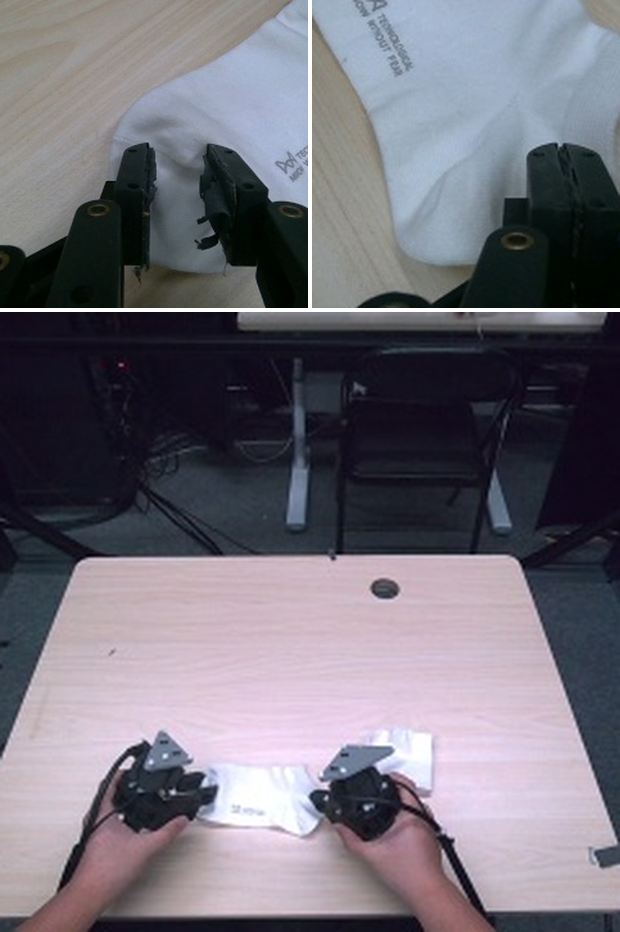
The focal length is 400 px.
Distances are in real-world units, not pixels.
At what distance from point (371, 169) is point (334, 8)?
65 millimetres

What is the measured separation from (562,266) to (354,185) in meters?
0.075

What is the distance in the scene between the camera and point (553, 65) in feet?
0.381

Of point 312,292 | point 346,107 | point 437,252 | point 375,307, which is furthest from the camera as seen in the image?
point 346,107

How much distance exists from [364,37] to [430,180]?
65 millimetres

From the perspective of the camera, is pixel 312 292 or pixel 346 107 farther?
pixel 346 107

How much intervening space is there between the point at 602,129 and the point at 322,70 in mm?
102

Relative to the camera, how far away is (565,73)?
0.113 m

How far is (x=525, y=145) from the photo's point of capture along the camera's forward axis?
0.327ft

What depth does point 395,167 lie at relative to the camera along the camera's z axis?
0.110 meters

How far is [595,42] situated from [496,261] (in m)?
0.081

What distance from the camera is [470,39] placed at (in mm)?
130

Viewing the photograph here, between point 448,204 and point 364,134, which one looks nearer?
point 448,204

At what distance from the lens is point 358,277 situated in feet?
0.379

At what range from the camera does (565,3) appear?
12.9 centimetres

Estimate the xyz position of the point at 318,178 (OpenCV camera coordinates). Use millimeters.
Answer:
(-45, 8, 132)

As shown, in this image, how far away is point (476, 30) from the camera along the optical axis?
0.435 ft

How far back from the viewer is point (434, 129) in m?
0.110

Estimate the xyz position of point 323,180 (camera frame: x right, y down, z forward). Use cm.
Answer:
(-4.3, 0.8, 13.1)

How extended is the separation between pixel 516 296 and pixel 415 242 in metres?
0.044

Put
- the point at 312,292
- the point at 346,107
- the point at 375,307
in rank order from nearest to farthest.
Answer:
the point at 375,307 < the point at 312,292 < the point at 346,107

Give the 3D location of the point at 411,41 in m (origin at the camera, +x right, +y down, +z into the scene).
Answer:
(-0.017, -0.037, 0.134)

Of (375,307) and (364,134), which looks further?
(364,134)
